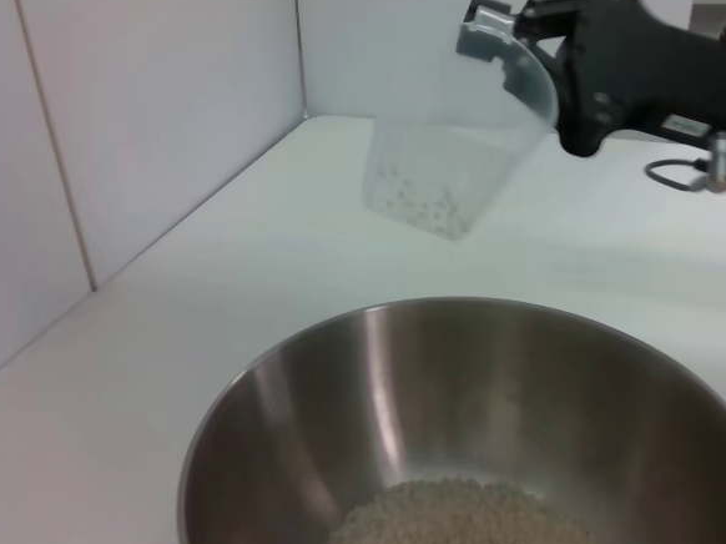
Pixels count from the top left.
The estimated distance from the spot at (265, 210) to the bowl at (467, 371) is 335 mm.
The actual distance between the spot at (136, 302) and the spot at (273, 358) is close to 232 mm.
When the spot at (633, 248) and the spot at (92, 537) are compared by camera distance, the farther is the spot at (633, 248).
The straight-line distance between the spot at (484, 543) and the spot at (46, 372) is 302 mm.
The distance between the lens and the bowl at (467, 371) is 404 mm.
